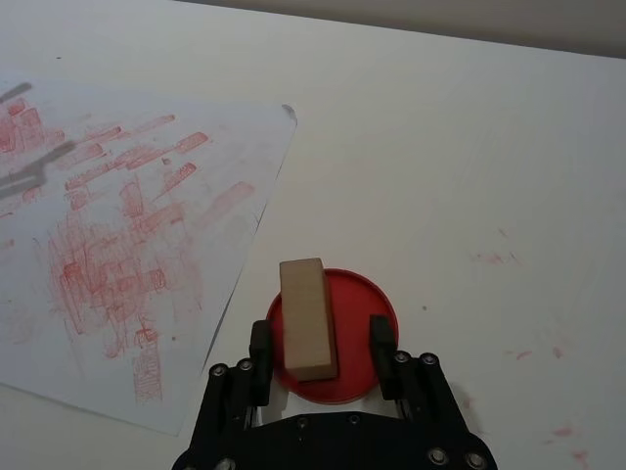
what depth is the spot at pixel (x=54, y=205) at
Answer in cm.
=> ~23.1 cm.
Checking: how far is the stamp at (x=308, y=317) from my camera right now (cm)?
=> ~15.4 cm.
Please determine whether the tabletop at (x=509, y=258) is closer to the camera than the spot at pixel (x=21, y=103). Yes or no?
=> Yes.
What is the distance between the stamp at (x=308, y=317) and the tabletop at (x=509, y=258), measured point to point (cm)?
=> ~11.8 cm.
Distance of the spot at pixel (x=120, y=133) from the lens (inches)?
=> ~10.2 in.
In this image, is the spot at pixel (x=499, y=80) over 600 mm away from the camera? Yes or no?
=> No.
